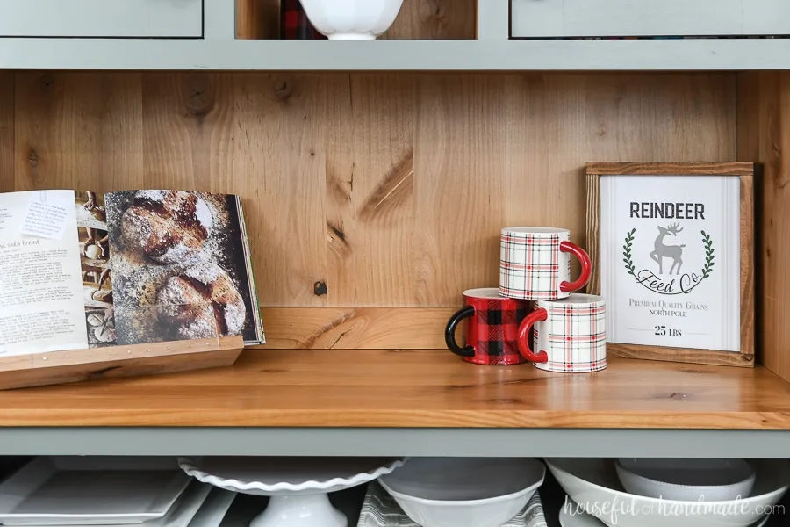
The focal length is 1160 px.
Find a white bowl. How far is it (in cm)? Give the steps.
Location: (686, 479)
Edges: (618, 475), (753, 480)
Size in pixels = sqrt((753 - 618)^2 + (480 - 475)^2) = 135 px
Real size: about 19.5 cm
Distance from the camera = focal length * real size / size in pixels = 1160 * 19.5 / 135 = 167.6 cm
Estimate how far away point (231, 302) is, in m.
1.72
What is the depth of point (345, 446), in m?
1.50
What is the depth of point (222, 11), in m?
1.54
